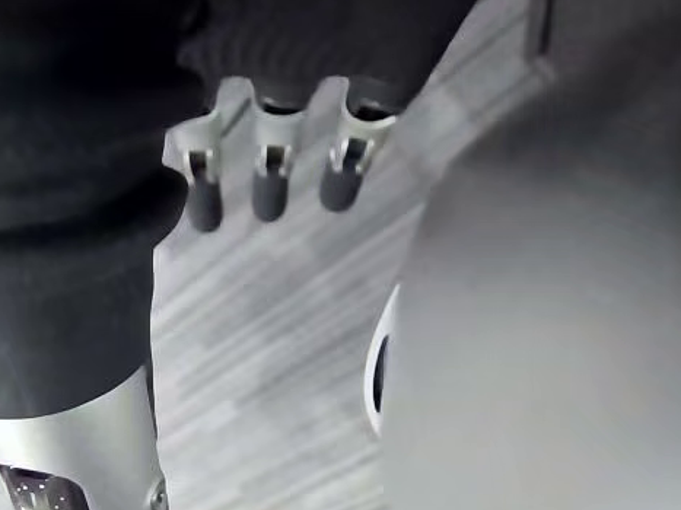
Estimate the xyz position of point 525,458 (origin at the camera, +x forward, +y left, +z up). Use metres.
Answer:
(0.103, -0.042, -0.047)

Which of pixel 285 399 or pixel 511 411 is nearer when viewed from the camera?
pixel 511 411

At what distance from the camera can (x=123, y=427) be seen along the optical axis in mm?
73

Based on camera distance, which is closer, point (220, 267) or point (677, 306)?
point (677, 306)

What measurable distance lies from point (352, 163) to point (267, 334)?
56.4 centimetres

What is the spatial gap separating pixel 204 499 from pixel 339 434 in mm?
288

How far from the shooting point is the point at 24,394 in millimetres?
61

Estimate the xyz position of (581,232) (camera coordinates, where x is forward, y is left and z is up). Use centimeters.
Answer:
(10.4, -5.1, 0.4)

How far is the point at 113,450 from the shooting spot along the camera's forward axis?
0.071 m

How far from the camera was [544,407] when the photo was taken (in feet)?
0.332

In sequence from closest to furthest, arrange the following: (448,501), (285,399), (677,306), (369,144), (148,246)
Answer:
(148,246) < (677,306) < (448,501) < (369,144) < (285,399)

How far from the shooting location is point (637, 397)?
3.55 inches

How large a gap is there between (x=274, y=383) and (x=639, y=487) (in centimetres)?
65.4

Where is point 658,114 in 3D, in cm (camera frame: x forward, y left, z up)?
(10.8, -6.7, 3.0)

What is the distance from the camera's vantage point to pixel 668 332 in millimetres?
90

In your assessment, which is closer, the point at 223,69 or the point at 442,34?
the point at 223,69

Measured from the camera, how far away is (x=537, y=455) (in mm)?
101

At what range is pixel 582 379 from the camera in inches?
3.81

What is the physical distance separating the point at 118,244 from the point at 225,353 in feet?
2.357

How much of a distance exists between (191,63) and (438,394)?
3.93 inches

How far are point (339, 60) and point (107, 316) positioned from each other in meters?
0.071

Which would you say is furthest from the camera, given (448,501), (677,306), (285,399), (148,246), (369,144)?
(285,399)

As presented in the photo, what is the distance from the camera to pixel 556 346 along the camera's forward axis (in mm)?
101
